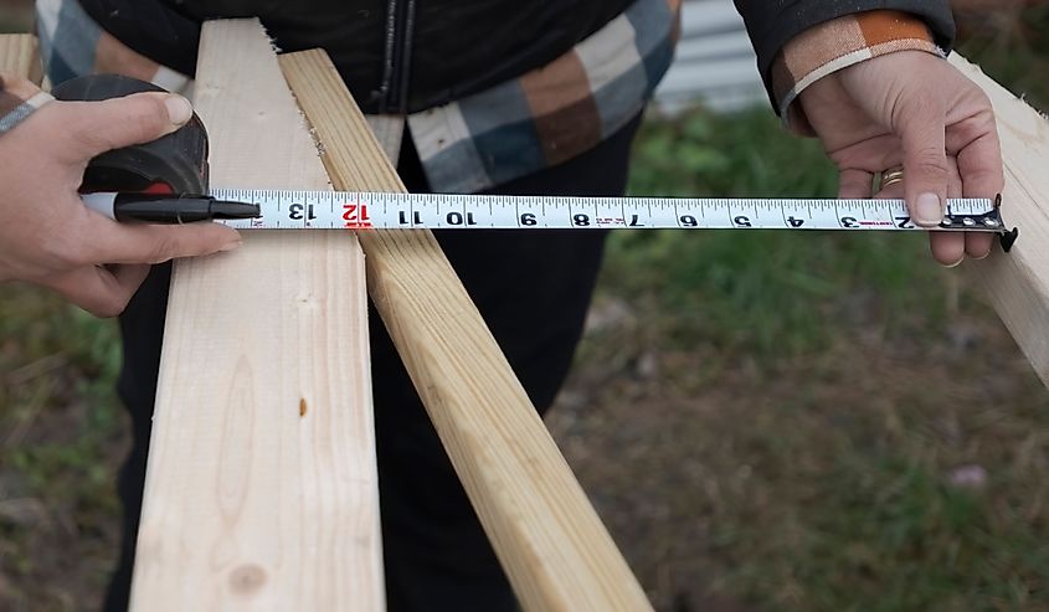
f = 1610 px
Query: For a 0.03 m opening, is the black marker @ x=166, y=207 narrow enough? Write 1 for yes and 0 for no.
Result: 1
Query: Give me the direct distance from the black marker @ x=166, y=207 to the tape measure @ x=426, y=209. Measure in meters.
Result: It comes to 0.126 m.
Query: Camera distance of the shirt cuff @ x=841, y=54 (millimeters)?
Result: Estimated at 809 mm.
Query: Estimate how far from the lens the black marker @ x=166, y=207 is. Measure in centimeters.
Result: 72.8 cm or so.
